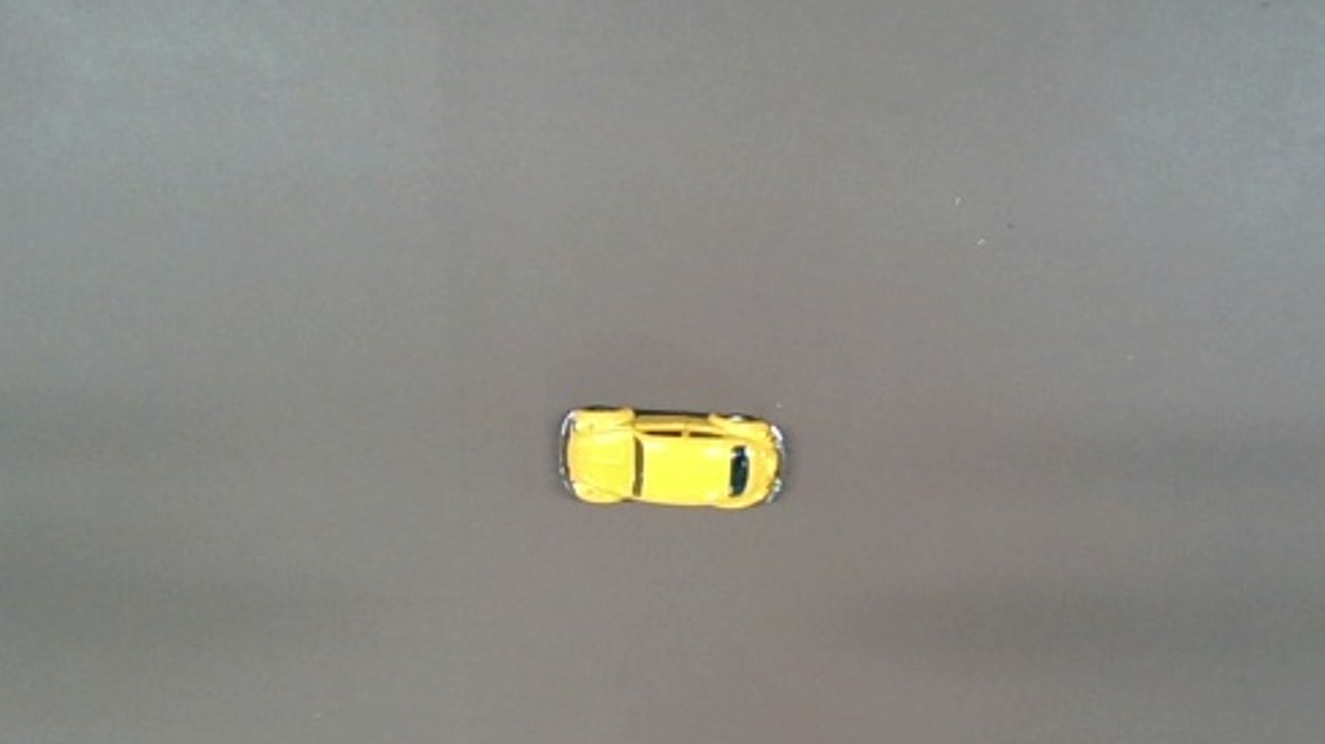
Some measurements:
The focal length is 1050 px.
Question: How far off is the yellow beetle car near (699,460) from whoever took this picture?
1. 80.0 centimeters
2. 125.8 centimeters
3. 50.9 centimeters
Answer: 3

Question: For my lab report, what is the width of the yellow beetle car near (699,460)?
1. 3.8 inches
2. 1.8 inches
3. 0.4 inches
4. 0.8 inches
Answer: 2

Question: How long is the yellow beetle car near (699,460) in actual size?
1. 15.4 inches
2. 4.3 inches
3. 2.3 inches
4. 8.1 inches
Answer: 2

